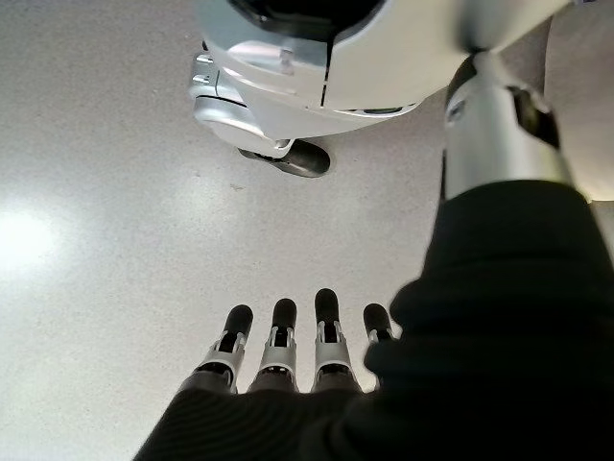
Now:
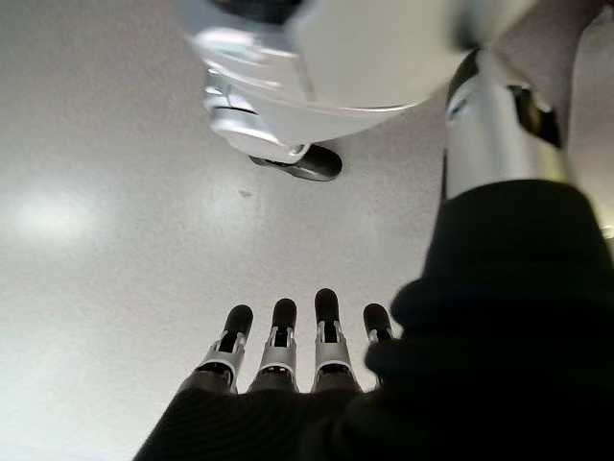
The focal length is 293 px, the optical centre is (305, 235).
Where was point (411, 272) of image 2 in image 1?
[401, 254]
